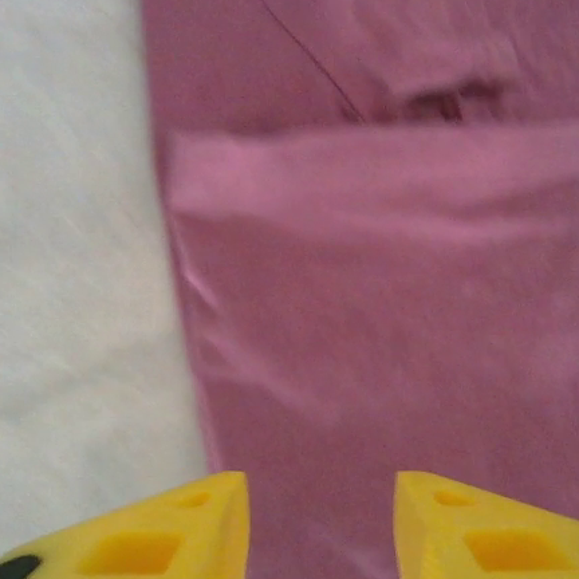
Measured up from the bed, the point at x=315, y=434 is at 0.0 cm.
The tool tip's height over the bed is 10.3 cm.
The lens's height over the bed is 19.6 cm.
